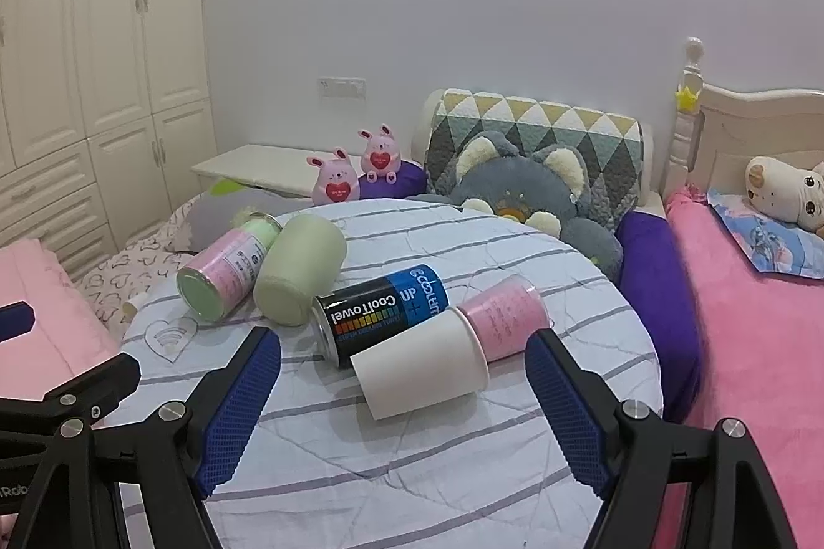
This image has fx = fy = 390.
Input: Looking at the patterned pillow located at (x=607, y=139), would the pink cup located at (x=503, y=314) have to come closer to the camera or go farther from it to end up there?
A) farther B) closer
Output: A)
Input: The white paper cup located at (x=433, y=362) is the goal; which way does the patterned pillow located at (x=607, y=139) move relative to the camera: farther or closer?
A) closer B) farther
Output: A)
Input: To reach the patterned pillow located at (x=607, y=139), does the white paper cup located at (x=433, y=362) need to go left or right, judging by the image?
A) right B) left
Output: A)
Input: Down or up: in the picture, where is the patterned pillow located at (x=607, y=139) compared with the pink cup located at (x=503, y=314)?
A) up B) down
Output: A)
